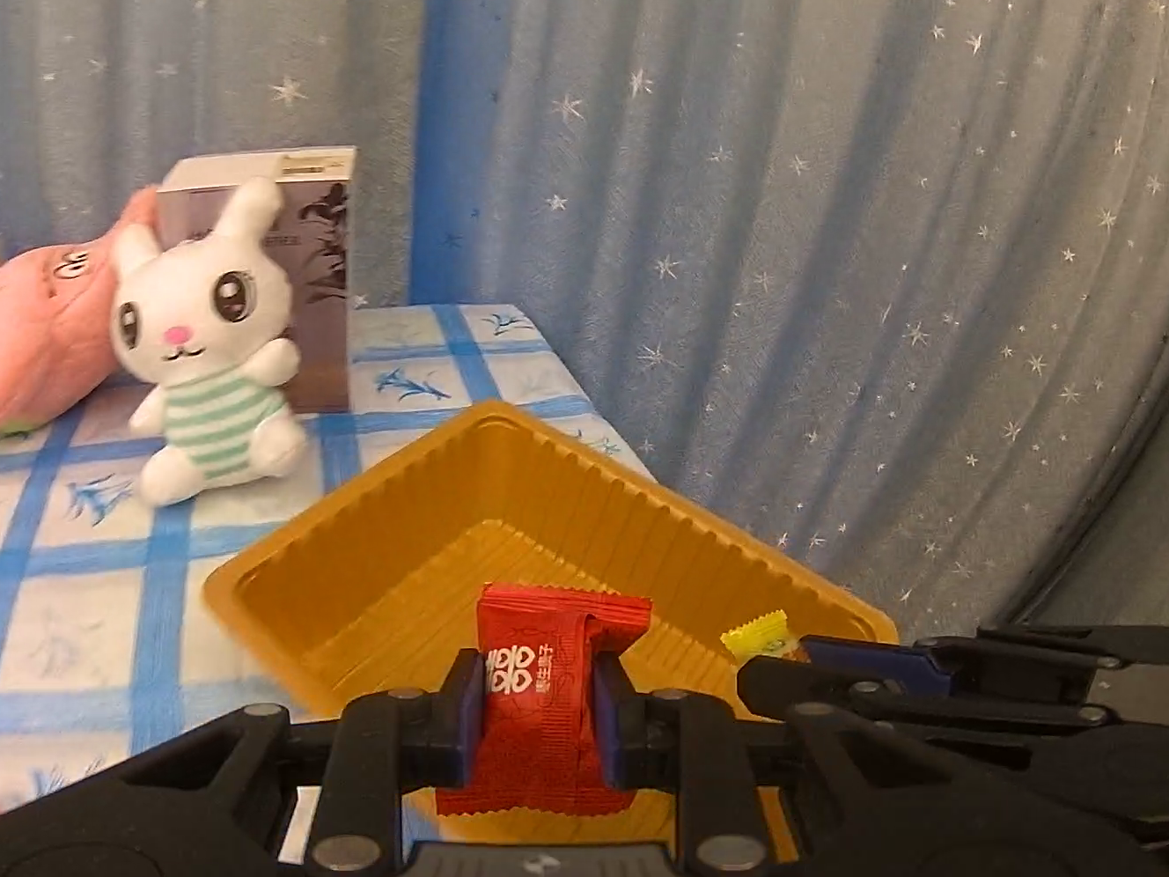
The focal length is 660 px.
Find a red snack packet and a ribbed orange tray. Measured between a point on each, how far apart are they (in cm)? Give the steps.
Red snack packet: pixel (549, 697), depth ≈ 13.5 cm
Ribbed orange tray: pixel (400, 530), depth ≈ 34.9 cm
Offset across the image ≈ 8.2 cm
Depth offset = 34.9 - 13.5 = 21.4 cm
Total distance = √(offset across the image² + depth offset²) = √(8.2² + 21.4²) = 22.9 cm
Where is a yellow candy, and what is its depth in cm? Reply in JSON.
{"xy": [760, 636], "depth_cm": 20.4}
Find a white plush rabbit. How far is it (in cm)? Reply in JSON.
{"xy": [206, 345], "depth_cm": 34.0}
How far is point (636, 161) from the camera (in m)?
0.559
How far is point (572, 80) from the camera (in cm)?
53.7
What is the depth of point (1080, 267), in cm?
65.9
